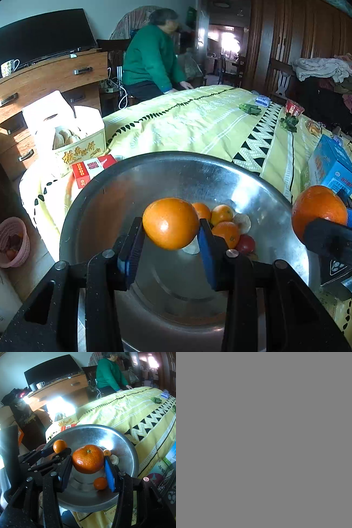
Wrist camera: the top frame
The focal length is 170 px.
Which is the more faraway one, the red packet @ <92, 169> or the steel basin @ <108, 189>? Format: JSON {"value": "red packet"}
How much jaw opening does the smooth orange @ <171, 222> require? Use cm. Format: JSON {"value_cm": 3.4}
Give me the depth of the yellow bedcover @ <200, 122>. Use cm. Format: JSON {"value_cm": 52.4}
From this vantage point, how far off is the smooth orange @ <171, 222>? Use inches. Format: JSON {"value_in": 3.6}
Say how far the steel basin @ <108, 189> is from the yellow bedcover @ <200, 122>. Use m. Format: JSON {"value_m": 0.430}
